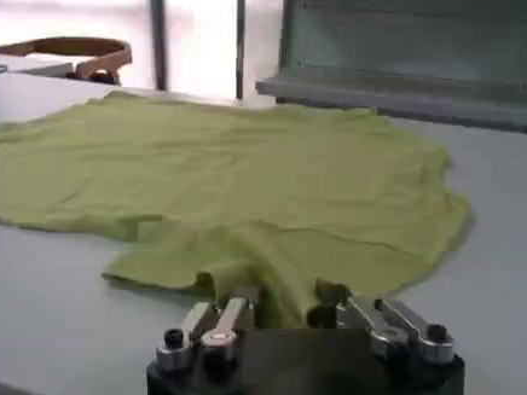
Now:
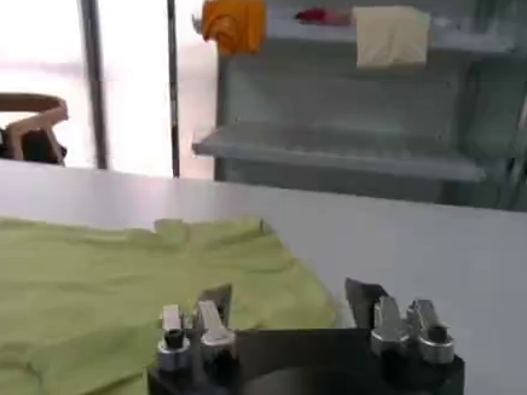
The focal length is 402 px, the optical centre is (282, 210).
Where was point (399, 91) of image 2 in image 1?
[483, 30]
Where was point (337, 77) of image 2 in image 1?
[413, 15]
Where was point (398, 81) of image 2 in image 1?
[482, 19]
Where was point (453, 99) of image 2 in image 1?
out of view
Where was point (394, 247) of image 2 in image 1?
[494, 169]
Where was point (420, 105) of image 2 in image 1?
[505, 47]
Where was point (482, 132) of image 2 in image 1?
out of view
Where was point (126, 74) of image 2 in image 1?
[189, 16]
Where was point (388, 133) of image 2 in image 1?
[466, 79]
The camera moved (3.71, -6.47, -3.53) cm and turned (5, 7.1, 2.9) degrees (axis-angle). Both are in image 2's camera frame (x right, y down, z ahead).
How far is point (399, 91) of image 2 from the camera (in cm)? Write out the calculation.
In image 1: (483, 30)
Lens distortion: small
Without the rotation = (483, 30) rotated by (-5, -7.1, -2.9) degrees = (411, 70)
Shift in y = 70 - 91 = -21 px
Pixels from centre = 70 - 210 = -140 px
Depth = (focal length * move down - pixels from centre * move ahead) / shift = (402 * (-6.47) - (-140) * (-3.53)) / (-21) = (-2600.94 - 494.2) / (-21) = -3095.14 / (-21) = 147.4 cm
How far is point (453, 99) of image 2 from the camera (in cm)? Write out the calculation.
In image 1: out of view, so can't triangulate
Estimated depth ~ 146.6 cm
